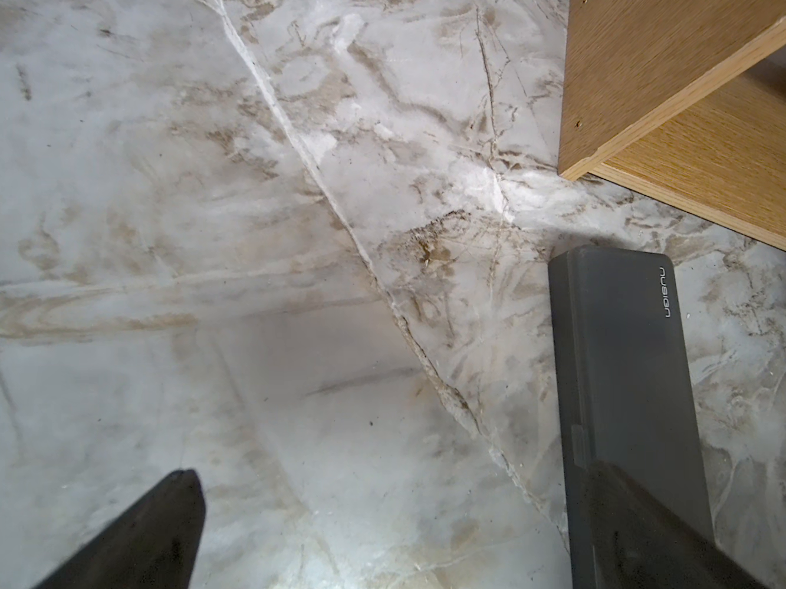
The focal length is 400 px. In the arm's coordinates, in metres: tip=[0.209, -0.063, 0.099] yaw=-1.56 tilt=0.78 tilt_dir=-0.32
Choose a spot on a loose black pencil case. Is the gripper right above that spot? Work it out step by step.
Loose black pencil case: pixel (618, 360)
Where the gripper would land: (331, 434)
Error right in the image: about 0.143 m
Error up in the image: about 0.031 m
Image right, in the arm's axes = (cos(yaw), sin(yaw)) = (cos(-1.56), sin(-1.56)) = (0.011, -1.000)
Image up, in the arm's axes = (-sin(yaw), cos(yaw)) = (1.000, 0.011)
Move = error right * image right + error up * image up = 0.143 * (0.011, -1.000) + 0.031 * (1.000, 0.011) = (0.033, -0.143) m
New position = tip + move = (0.209, -0.063) + (0.033, -0.143) = (0.242, -0.206) m
Length of the move = sqrt(0.033^2 + (-0.143)^2) = 0.147 m
Lined up (within 0.02 m)? 0.147 >= 0.02, so no
